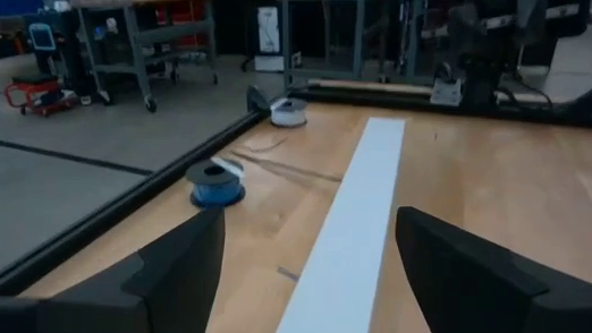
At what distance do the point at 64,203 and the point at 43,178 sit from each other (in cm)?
38.8

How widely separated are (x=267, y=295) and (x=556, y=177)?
0.398 m

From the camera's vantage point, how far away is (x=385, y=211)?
32.0cm

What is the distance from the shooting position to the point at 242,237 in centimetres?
37.7

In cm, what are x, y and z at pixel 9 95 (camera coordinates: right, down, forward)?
(-262.2, -64.8, 321.2)

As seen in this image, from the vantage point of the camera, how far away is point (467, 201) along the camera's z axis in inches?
16.84

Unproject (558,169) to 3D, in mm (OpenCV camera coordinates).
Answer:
(342, 4, 488)

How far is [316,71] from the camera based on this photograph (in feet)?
10.774

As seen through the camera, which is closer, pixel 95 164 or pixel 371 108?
pixel 371 108

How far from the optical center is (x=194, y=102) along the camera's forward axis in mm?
3242

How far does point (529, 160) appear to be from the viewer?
1.682 ft

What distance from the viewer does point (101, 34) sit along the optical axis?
3.119m

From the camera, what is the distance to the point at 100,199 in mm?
1857

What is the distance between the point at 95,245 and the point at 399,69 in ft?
10.598

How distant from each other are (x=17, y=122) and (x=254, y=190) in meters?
3.371

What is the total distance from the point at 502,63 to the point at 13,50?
502.9 centimetres

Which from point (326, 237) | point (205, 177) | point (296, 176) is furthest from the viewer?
point (296, 176)

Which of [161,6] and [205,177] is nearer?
[205,177]

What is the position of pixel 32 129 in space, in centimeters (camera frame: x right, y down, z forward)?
(-208.1, -29.0, 278.5)

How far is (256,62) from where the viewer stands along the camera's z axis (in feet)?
14.229

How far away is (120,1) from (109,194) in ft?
5.613

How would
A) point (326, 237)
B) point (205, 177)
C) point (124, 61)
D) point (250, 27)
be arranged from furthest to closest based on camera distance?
1. point (250, 27)
2. point (124, 61)
3. point (205, 177)
4. point (326, 237)

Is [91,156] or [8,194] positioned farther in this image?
[91,156]
